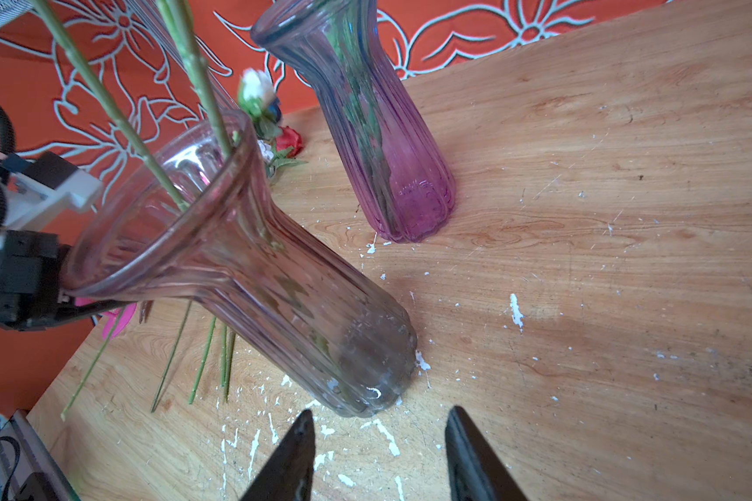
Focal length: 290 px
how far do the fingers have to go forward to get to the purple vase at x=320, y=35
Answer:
Approx. 16.1 cm
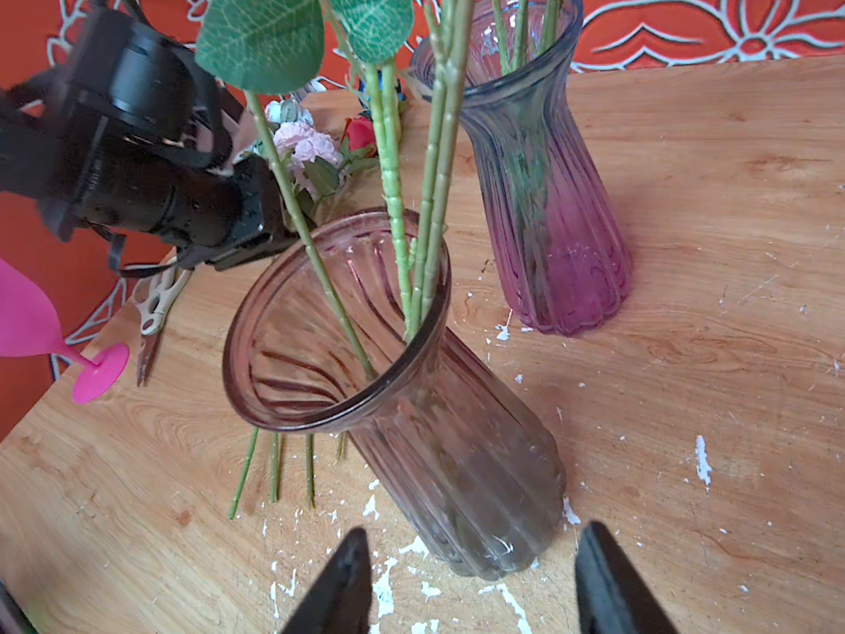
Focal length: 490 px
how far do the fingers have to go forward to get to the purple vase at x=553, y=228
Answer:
Approx. 24.9 cm
